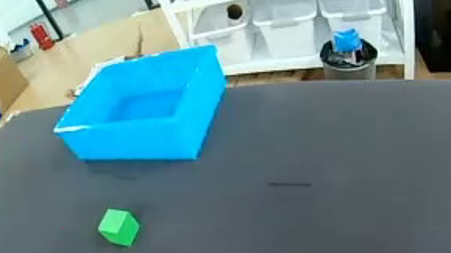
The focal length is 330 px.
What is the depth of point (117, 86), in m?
0.58
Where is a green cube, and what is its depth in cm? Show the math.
Pixel: (117, 225)
Opposite edges: (102, 219), (138, 235)
Span in pixels = sqrt((138 - 102)**2 + (235 - 219)**2) = 39 px
True span ~ 4.4 cm
Depth = focal length * true span / span in pixels = 330 * 4.4 / 39 = 37.2 cm
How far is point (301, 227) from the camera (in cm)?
30.0
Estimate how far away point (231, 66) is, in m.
1.67
